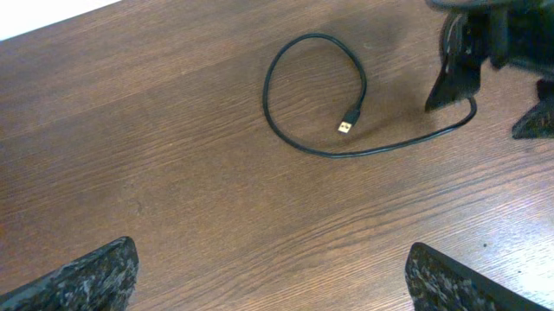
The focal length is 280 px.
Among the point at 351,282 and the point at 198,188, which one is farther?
the point at 198,188

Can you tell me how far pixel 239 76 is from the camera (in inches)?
14.14

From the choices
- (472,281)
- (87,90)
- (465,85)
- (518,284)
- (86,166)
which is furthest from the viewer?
(87,90)

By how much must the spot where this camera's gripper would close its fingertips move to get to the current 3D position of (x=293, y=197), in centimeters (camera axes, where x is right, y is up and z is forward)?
(2.0, -1.3, 22.6)

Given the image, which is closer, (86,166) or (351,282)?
(351,282)

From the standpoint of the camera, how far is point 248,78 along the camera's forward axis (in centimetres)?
35.8

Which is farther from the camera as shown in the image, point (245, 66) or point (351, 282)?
point (245, 66)

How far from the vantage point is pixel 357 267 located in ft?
0.99

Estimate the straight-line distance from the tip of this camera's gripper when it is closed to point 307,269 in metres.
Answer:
0.23

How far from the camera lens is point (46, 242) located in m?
0.32

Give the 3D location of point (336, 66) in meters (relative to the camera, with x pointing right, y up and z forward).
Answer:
(0.075, 0.113, 0.356)

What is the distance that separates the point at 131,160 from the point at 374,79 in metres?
0.32

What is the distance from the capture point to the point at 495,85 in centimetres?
34.1

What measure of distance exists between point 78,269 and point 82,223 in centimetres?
31.7

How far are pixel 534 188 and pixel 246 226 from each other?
1.071 ft

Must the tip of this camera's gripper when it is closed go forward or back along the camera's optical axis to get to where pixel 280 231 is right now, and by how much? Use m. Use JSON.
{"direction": "forward", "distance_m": 0.218}

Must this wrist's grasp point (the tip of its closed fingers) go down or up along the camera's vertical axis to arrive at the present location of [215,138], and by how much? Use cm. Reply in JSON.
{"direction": "up", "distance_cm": 5.5}

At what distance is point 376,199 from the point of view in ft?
1.04

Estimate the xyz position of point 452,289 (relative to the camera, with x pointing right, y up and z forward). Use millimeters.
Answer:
(46, -36, 74)

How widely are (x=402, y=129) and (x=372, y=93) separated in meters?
0.06

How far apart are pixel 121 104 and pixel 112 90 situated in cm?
2.5

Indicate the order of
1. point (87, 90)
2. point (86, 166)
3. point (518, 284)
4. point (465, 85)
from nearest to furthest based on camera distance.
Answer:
point (465, 85) → point (518, 284) → point (86, 166) → point (87, 90)

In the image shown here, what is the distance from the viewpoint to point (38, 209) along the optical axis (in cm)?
33.1

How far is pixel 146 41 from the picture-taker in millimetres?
377

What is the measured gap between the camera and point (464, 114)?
0.34 meters

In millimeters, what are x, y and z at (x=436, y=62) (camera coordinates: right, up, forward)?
(201, 118, 352)

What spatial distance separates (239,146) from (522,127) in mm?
288
